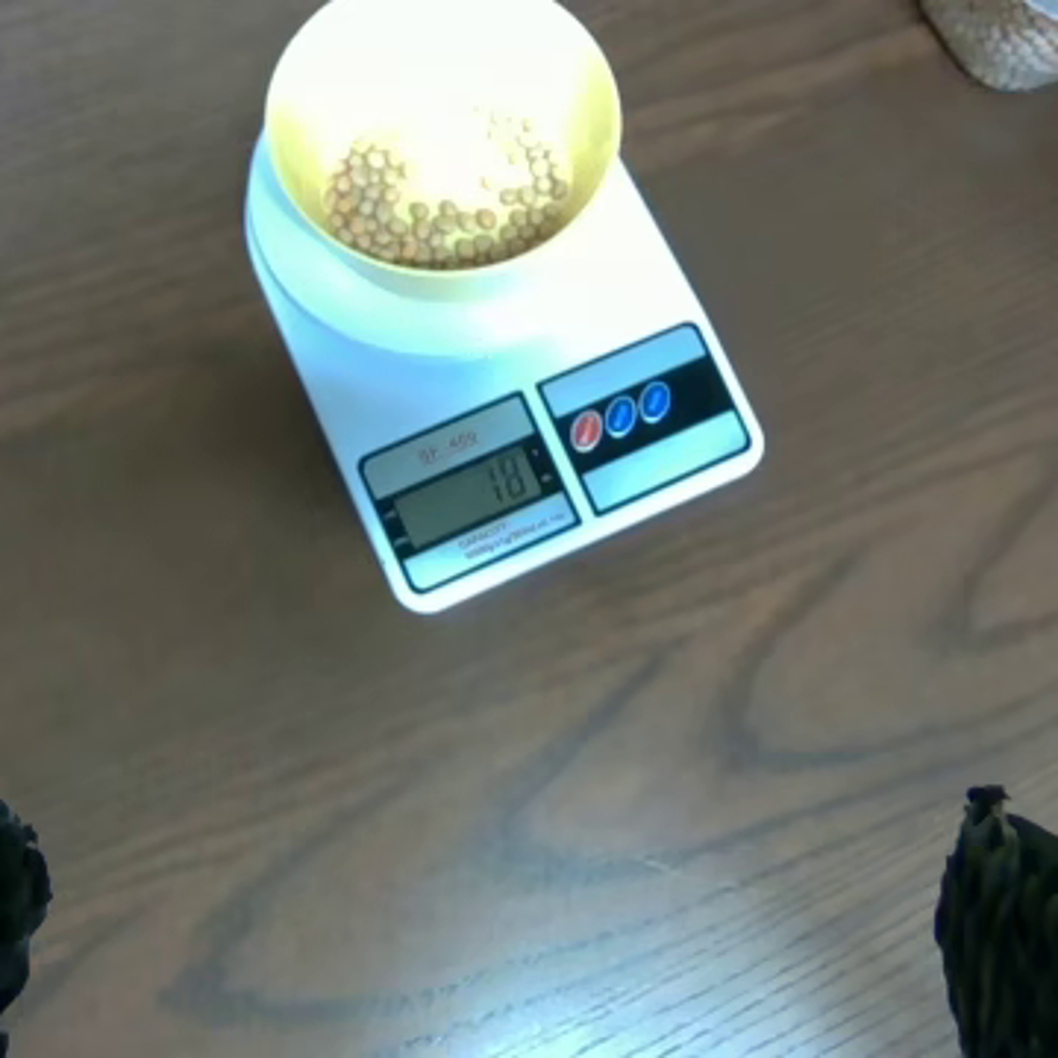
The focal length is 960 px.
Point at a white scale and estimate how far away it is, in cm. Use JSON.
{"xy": [536, 415], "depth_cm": 35.8}
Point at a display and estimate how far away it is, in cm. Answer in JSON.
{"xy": [489, 486], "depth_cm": 35.3}
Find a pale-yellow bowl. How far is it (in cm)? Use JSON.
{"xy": [392, 63], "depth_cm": 34.6}
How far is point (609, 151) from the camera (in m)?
0.316
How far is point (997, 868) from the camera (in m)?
0.087
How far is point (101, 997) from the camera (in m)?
0.325
